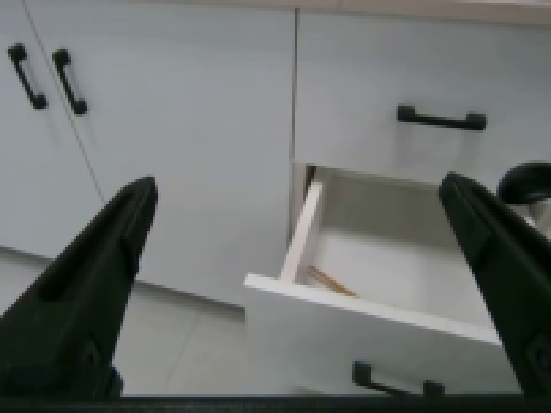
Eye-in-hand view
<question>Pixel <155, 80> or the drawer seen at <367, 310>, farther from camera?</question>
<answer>Pixel <155, 80>.</answer>
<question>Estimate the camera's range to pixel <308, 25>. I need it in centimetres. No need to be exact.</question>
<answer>Roughly 44 cm.</answer>
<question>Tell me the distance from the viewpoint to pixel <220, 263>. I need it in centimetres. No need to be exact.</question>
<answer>Roughly 75 cm.</answer>
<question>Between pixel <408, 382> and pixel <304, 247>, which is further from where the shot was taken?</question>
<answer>Pixel <304, 247>.</answer>
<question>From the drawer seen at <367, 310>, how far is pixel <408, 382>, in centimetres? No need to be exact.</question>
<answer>Roughly 14 cm.</answer>
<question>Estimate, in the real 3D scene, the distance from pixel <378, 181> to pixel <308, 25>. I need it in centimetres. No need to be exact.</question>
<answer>Roughly 41 cm.</answer>
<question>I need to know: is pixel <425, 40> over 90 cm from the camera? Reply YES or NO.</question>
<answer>NO.</answer>
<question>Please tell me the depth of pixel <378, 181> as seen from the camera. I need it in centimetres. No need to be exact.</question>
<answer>Roughly 77 cm.</answer>
